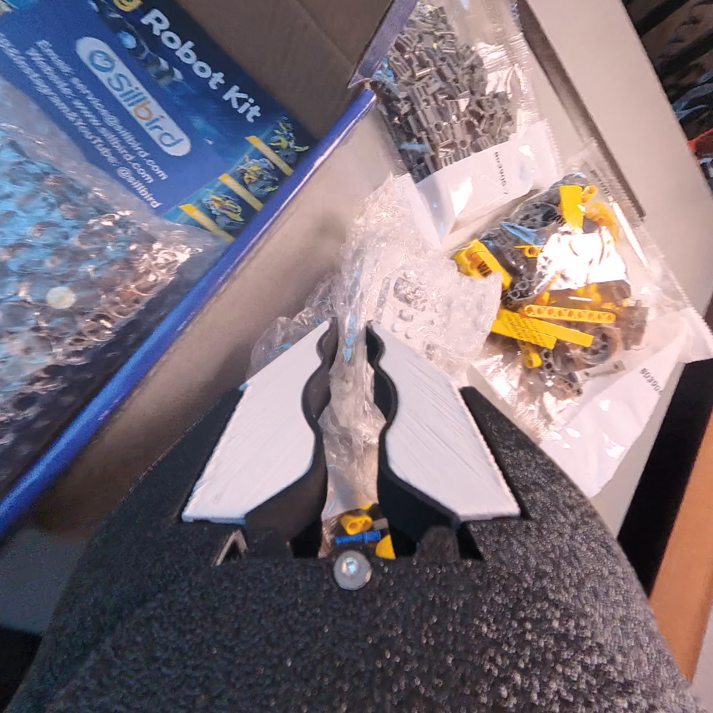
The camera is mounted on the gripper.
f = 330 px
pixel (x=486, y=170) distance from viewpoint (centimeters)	22.4
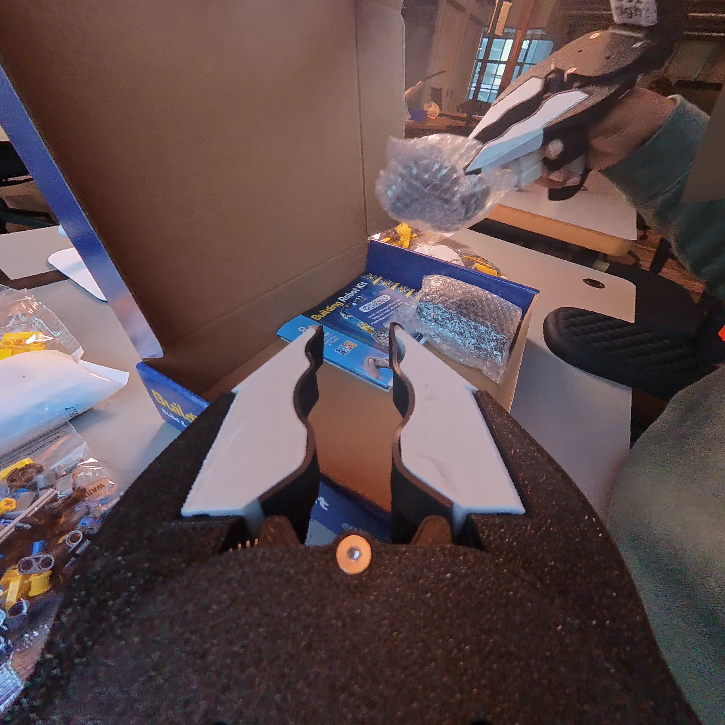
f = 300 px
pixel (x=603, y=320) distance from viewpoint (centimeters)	39.2
